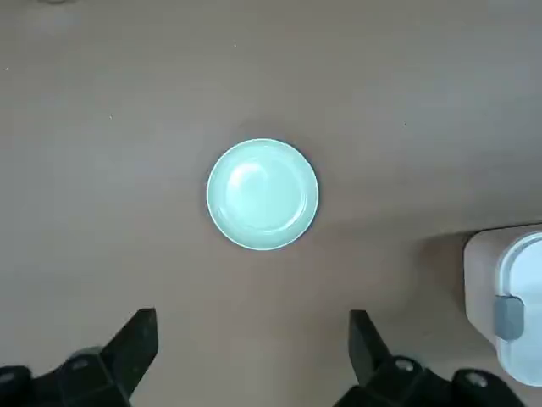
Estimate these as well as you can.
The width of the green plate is 200 millimetres.
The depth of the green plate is 600 millimetres.
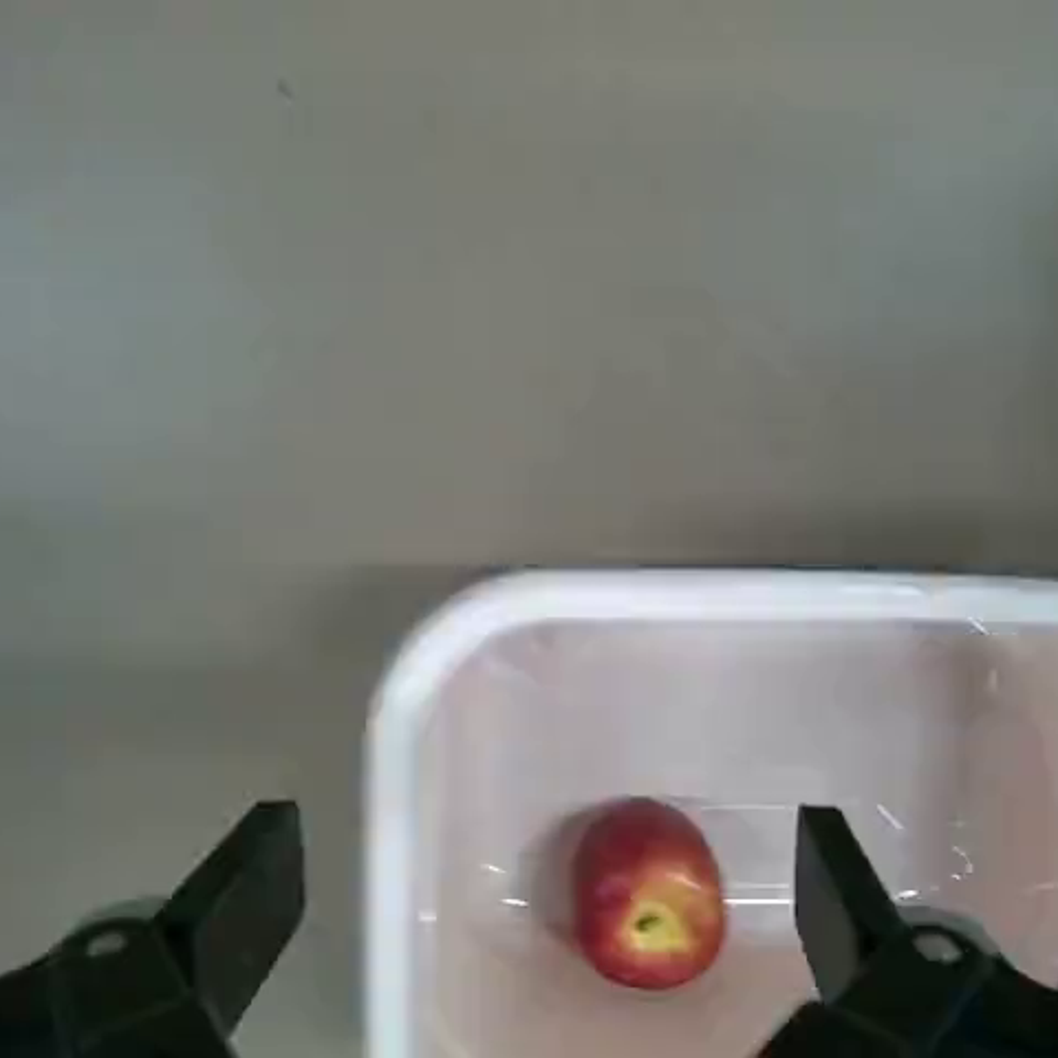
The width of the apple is 68 millimetres.
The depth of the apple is 376 millimetres.
